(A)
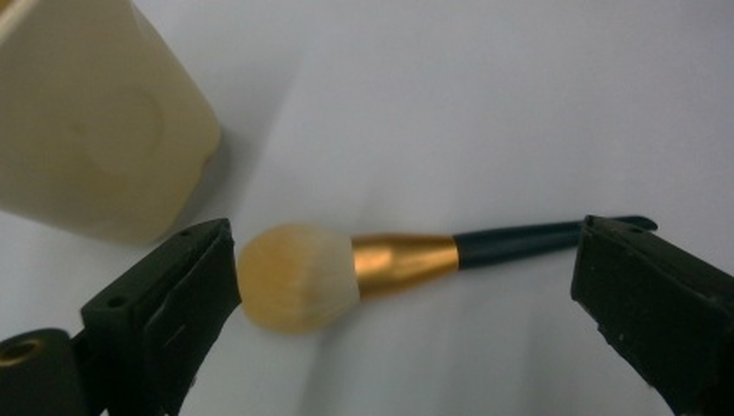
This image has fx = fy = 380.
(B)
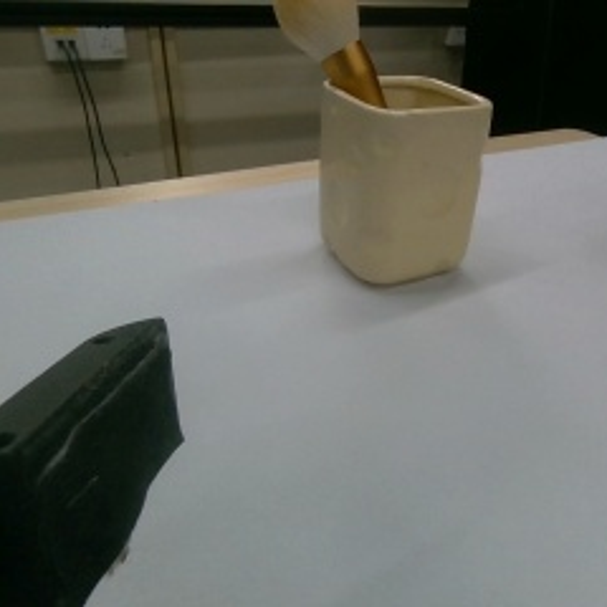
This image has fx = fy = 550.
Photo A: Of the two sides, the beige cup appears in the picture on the left.
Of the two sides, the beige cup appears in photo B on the right.
